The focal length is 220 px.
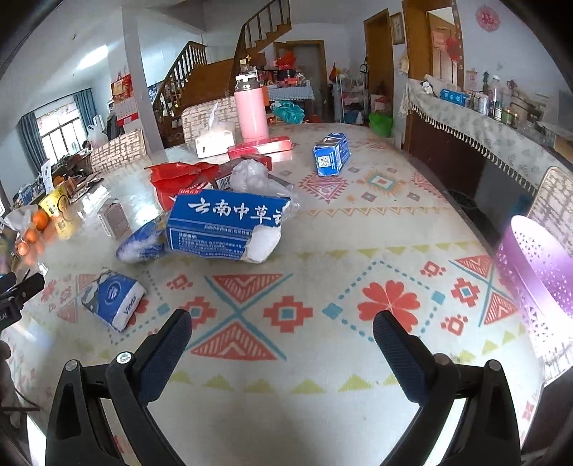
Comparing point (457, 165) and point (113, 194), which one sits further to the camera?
point (457, 165)

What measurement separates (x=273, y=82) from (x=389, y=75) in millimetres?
1746

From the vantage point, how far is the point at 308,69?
11.768 feet

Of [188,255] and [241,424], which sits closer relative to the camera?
[241,424]

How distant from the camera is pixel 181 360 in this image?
14.2 cm

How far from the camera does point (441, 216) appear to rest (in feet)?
0.76

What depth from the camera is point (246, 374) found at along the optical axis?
13.3 centimetres

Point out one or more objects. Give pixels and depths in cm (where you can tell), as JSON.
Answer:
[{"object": "crumpled blue-white bag", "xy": [141, 246], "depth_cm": 20.0}, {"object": "small grey box", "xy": [114, 217], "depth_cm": 26.7}, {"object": "small blue carton", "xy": [331, 153], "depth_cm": 29.9}, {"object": "torn blue carton", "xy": [225, 225], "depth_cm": 17.8}, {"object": "purple perforated basket", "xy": [540, 283]}, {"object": "blue tissue pack", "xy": [114, 297], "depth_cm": 15.9}]

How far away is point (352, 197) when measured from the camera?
0.917ft

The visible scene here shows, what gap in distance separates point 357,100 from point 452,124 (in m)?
3.01

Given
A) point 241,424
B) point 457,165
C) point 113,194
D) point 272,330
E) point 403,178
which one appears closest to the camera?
point 241,424

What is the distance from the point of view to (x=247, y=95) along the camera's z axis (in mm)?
412

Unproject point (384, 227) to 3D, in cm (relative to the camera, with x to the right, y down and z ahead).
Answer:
(11.4, -2.2, 22.8)

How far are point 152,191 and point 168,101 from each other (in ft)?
12.70

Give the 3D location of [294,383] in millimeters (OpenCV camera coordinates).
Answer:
(8, 90, 125)

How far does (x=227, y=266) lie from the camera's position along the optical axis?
21.2 cm

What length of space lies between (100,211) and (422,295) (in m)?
0.43

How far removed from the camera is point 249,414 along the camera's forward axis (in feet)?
0.36
